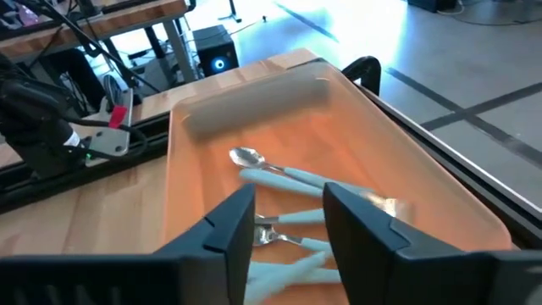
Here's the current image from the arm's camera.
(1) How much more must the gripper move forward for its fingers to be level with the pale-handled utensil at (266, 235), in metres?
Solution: 0.095 metres
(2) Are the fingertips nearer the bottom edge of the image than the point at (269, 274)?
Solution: No
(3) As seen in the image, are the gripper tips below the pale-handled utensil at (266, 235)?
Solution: No
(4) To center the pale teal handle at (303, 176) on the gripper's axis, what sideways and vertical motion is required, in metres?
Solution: 0.022 metres right / 0.059 metres down
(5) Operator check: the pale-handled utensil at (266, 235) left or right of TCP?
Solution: Left
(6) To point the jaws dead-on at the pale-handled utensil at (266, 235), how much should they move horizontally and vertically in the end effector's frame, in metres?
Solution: 0.014 metres left / 0.090 metres down
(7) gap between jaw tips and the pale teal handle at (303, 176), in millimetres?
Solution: 157 millimetres
